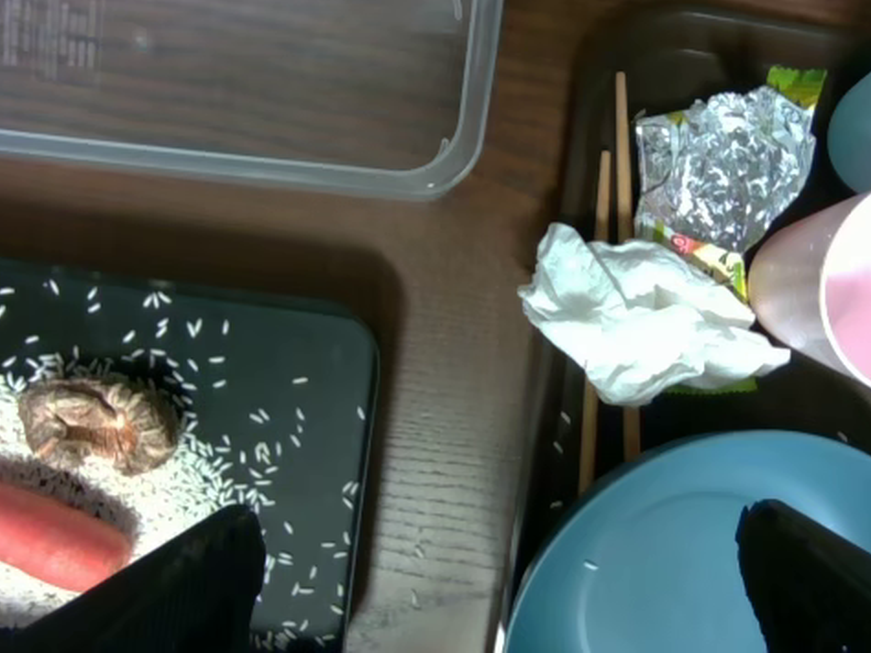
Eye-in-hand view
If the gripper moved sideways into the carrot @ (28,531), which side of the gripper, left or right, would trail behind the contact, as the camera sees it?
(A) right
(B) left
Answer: A
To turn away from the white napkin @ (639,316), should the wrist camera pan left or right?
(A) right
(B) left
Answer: B
